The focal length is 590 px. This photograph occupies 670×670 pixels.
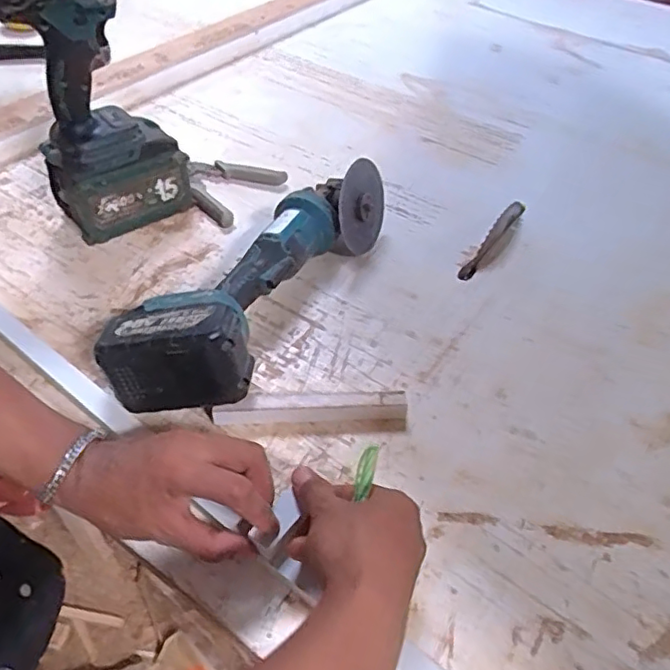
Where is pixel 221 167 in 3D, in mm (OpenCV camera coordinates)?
(-149, -220, 771)

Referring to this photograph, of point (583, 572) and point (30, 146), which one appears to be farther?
point (30, 146)

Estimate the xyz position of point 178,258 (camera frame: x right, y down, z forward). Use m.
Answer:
(-0.174, -0.085, 0.652)

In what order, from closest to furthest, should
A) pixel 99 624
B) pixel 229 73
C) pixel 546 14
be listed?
pixel 229 73 < pixel 99 624 < pixel 546 14

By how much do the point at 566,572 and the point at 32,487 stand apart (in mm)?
372

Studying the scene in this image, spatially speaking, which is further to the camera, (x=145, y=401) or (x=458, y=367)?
(x=458, y=367)

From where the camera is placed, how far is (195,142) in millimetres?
863

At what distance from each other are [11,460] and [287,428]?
209 millimetres

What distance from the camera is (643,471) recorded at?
48.7 cm

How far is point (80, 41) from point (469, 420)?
502 mm

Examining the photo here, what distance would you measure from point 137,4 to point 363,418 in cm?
111.1

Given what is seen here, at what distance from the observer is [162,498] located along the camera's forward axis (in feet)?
1.263

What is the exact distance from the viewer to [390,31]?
113.8 centimetres

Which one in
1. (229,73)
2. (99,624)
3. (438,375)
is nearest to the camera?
(438,375)

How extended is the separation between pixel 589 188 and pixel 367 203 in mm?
364

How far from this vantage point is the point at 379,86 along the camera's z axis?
39.84 inches

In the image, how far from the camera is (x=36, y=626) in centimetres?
58.6

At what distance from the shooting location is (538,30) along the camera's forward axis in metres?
1.245

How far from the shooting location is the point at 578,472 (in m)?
0.484

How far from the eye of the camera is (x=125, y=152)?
62.8 centimetres

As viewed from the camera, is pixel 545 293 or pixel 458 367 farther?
pixel 545 293

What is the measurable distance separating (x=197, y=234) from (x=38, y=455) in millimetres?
361

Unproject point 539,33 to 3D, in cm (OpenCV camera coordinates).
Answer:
(43.0, -63.4, 123.6)
